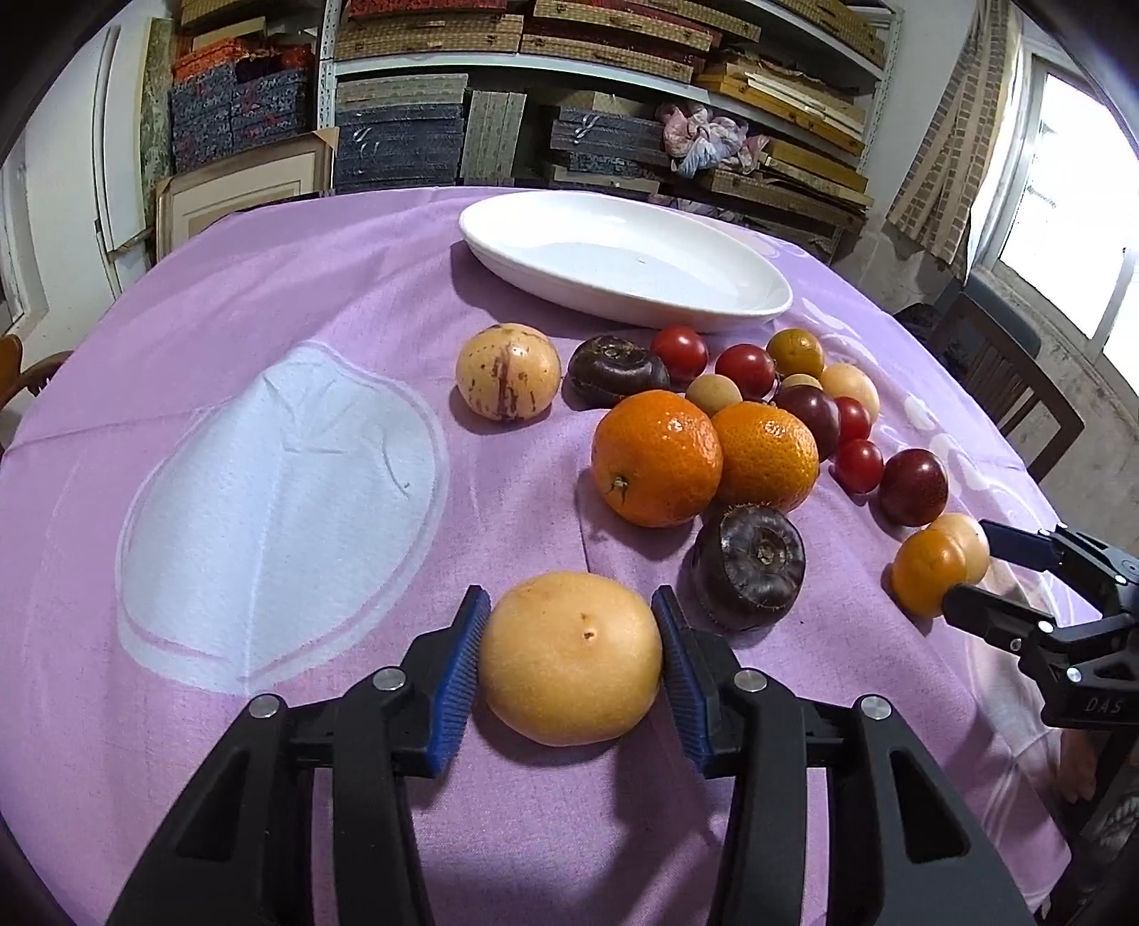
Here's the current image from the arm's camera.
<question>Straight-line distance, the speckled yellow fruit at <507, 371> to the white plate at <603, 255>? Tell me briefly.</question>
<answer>My estimate is 22.5 centimeters.</answer>
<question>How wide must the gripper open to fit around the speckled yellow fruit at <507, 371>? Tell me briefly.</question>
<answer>4.3 centimeters</answer>
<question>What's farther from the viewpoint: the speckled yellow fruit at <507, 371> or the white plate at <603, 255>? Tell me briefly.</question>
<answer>The white plate is deeper.</answer>
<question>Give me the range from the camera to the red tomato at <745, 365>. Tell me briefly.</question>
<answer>It's about 20.7 centimeters away.</answer>
